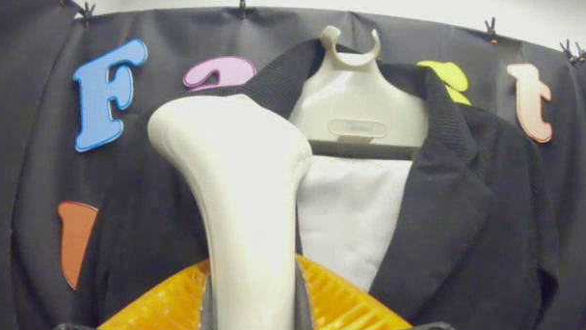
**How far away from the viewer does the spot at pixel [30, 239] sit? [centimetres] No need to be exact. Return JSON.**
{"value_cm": 57}

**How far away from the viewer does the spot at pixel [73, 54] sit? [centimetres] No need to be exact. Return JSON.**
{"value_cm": 71}

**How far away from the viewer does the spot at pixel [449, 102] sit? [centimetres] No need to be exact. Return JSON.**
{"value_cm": 24}

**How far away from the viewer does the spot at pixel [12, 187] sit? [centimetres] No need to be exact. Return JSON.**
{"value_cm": 56}

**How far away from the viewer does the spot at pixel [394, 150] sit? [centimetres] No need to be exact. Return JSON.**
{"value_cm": 24}

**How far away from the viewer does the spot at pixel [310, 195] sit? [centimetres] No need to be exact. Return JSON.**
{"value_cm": 21}

